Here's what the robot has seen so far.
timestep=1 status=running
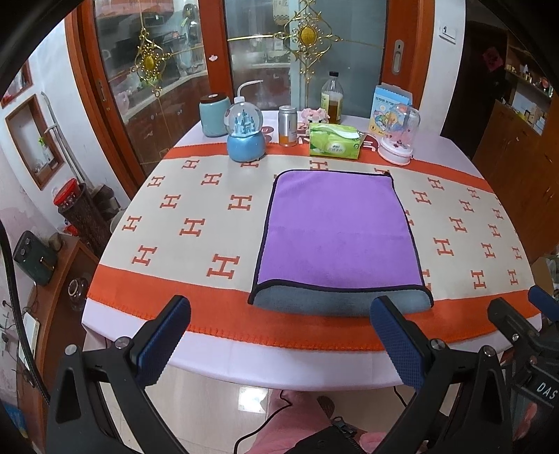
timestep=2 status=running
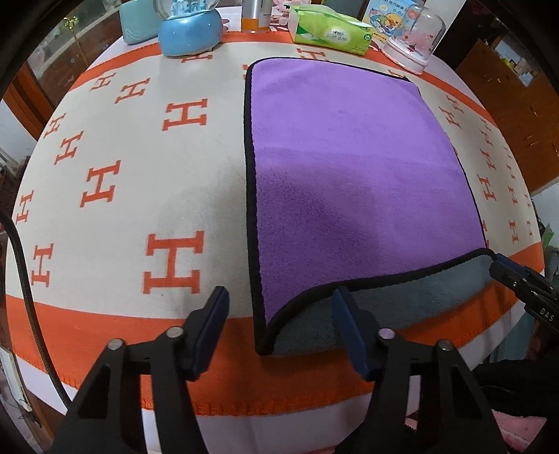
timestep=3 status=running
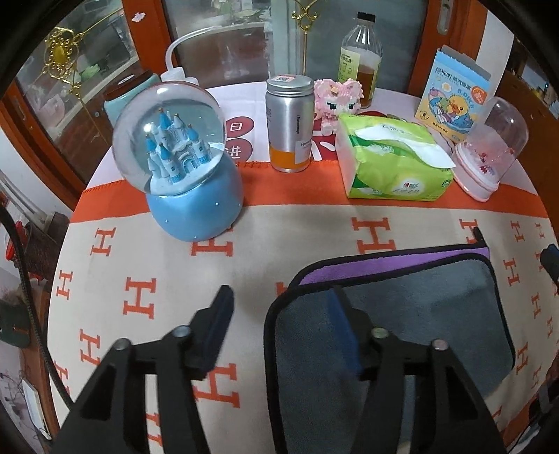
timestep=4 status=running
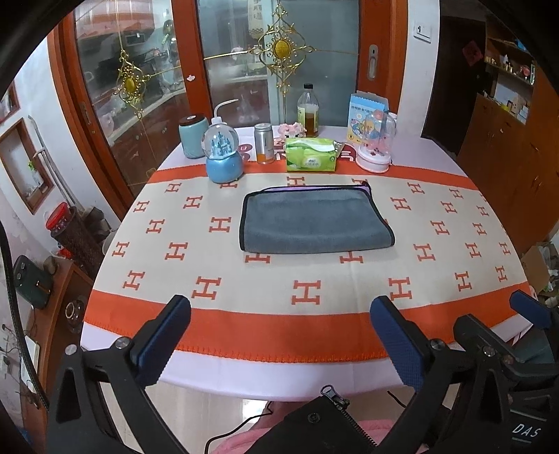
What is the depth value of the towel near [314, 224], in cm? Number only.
43.0
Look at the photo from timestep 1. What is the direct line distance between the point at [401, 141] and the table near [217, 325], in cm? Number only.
63.2
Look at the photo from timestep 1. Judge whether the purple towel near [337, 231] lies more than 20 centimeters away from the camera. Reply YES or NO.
YES
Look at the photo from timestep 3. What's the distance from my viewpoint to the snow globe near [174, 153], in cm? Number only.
15.0
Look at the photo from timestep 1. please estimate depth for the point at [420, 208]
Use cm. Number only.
42.5
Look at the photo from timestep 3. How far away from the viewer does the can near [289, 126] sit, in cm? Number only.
20.7
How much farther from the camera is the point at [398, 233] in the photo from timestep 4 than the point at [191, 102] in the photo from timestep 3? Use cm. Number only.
28.9
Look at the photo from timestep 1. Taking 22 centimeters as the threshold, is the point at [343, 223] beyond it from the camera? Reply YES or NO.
YES
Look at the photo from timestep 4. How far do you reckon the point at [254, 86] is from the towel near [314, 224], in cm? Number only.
67.1
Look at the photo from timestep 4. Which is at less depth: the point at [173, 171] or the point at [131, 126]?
point at [173, 171]
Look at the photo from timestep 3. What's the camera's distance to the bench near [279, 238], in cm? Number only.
22.1
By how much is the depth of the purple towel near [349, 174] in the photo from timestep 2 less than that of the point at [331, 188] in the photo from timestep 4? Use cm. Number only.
32.9
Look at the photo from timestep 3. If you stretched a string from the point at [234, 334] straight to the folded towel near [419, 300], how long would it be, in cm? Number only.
18.2
